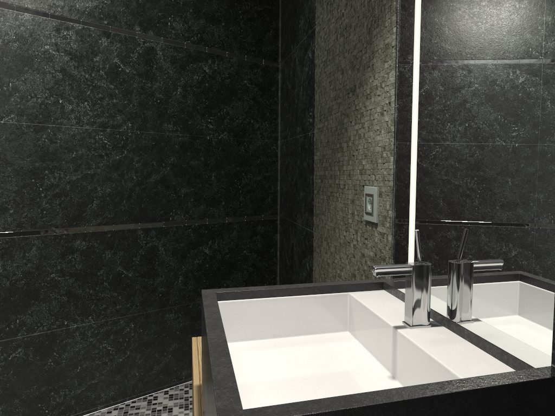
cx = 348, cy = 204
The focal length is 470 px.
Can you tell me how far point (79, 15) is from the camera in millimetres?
2551

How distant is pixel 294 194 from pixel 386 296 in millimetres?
1687

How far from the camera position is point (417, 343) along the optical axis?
42.2 inches

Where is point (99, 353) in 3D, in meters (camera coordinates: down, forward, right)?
(0.86, 2.73, -1.44)

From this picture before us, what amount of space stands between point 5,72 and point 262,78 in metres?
1.53

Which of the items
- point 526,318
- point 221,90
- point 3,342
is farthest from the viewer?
point 221,90

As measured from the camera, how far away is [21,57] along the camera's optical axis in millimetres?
2379

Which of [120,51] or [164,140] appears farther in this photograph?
[164,140]

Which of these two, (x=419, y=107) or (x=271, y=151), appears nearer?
(x=419, y=107)

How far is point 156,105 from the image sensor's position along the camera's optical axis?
2876 mm

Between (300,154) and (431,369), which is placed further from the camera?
(300,154)

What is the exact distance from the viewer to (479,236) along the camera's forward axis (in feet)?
3.43

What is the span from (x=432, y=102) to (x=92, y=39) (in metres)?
2.21

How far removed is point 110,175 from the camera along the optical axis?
2.71 metres

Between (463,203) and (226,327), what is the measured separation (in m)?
0.78

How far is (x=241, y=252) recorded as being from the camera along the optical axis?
3.37m

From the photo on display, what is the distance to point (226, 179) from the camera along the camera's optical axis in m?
3.25

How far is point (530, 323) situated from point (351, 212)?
3.82ft

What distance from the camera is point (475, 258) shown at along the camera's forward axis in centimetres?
106

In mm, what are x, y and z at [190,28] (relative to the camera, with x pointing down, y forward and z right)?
(-1112, 3000, -1000)

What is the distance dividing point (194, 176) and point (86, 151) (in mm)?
651

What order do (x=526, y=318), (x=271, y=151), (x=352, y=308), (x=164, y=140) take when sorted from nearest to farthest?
(x=526, y=318), (x=352, y=308), (x=164, y=140), (x=271, y=151)

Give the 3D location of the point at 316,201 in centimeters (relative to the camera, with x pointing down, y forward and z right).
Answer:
(-1, 255, -17)
